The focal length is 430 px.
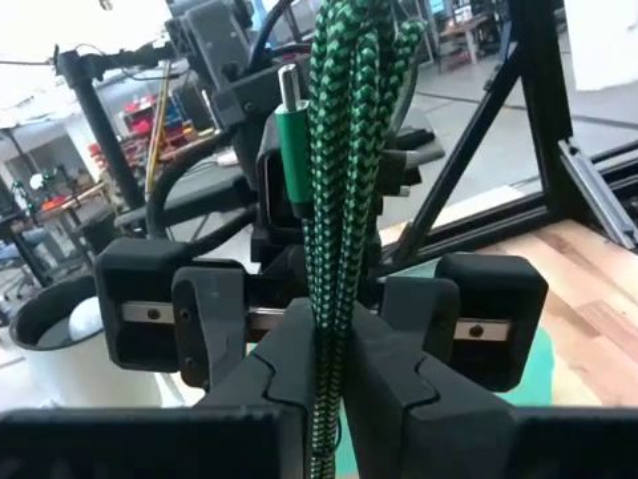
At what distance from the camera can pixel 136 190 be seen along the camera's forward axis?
1.166 metres

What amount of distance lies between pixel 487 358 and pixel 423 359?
12.9 cm

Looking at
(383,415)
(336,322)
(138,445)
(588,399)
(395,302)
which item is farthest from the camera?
(588,399)

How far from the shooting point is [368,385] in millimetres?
72

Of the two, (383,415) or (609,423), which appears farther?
(383,415)

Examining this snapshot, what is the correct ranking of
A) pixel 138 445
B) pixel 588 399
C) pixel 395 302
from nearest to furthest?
pixel 138 445, pixel 395 302, pixel 588 399

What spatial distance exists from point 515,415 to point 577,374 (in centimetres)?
52.5

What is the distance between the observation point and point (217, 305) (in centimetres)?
17.2

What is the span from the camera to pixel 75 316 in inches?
17.26

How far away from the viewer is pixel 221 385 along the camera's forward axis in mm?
62

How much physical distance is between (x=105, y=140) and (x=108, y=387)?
2.653 ft

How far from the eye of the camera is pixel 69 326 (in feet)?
1.437

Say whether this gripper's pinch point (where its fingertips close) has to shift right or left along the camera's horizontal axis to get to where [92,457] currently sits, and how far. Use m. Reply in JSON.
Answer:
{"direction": "left", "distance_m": 0.021}

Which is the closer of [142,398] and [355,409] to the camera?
[355,409]

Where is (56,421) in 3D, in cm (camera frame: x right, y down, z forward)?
(-2.1, 1.5, 3.3)

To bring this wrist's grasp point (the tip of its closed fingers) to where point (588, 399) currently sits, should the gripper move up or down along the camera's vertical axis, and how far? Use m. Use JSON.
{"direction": "down", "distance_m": 0.137}

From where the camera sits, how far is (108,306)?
18.5cm

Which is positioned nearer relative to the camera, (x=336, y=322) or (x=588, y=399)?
(x=336, y=322)

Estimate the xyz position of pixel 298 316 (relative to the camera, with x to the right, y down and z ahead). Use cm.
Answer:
(-0.5, 1.7, 9.4)

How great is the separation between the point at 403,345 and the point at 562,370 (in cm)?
49.5

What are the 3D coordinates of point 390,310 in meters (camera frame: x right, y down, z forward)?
(0.026, 0.026, 0.162)

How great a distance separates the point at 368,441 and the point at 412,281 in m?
0.098

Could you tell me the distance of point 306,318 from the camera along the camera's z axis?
92 mm

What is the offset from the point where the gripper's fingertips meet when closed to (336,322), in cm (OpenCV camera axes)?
(0.2, -0.3, -2.0)

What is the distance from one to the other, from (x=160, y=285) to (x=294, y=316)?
110 millimetres

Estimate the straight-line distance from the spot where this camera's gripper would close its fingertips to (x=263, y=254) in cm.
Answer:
9.9

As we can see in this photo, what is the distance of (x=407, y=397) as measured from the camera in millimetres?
61
